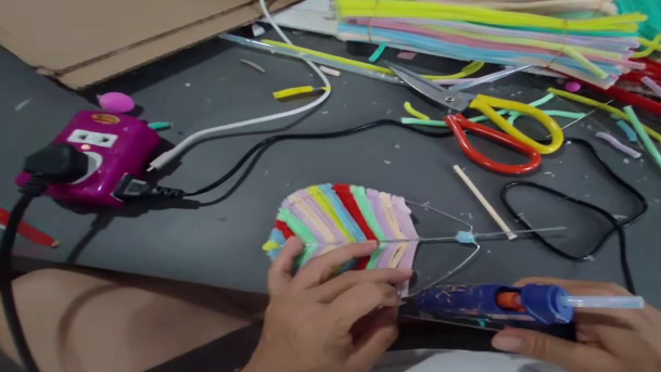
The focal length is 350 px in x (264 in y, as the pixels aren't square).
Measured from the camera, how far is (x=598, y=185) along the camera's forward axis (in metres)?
0.298

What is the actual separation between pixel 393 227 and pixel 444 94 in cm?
19.7

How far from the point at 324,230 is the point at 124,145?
0.183m

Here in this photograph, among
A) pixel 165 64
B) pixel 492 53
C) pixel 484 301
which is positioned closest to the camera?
pixel 484 301

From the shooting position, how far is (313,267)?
0.845ft

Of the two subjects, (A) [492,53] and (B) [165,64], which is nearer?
(A) [492,53]

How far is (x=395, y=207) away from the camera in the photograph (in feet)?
0.988

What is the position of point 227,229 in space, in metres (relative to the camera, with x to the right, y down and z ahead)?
(-0.084, 0.051, 0.319)

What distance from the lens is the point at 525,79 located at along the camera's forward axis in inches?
14.92

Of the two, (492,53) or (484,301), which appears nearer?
(484,301)

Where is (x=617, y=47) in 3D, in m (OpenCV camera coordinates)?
(0.282, -0.183, 0.332)

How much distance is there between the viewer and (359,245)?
0.267m

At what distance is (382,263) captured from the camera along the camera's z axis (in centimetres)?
27.3

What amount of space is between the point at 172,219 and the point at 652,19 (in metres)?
0.566

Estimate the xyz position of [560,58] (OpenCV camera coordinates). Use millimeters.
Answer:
(228, -168, 344)

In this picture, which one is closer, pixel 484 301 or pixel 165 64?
pixel 484 301

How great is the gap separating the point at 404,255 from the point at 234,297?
0.172m

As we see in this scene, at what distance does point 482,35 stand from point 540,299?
34.9 centimetres

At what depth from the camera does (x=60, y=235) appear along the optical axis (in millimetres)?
328

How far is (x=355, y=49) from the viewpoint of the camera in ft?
1.418

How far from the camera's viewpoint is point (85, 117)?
35.6 cm

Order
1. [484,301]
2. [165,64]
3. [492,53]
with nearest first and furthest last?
[484,301], [492,53], [165,64]

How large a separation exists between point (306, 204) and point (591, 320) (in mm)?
234
